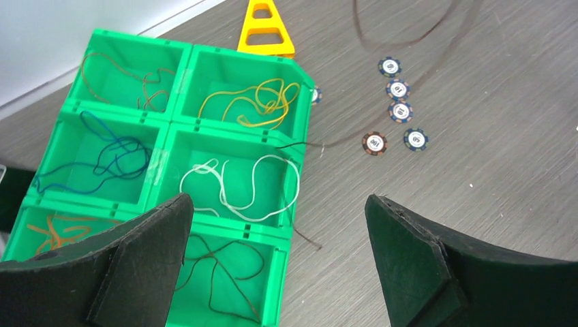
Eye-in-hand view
One statement says the green compartment tray near (127, 60) is right of the image centre; another says it is left. Which should be accepted, the second or the first?
(1) the first (2) the second
-> (2)
Would lifting the green compartment tray near (127, 60) straight up in the picture leave it on the right side of the image?
(1) no (2) yes
-> (1)
